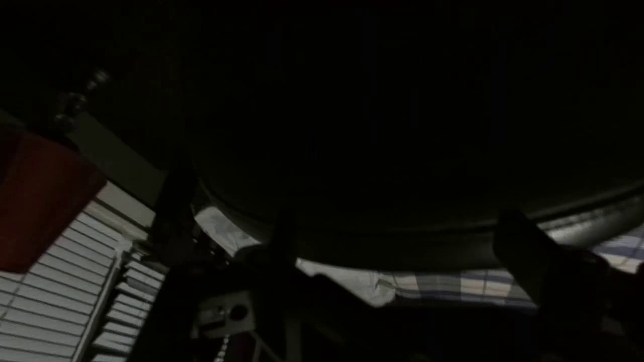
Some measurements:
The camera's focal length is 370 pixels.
point <299, 342> depth value ... 10.0 cm
point <294, 329> or point <230, 242> farther away ... point <230, 242>
point <288, 337> camera distance ... 9.9 cm
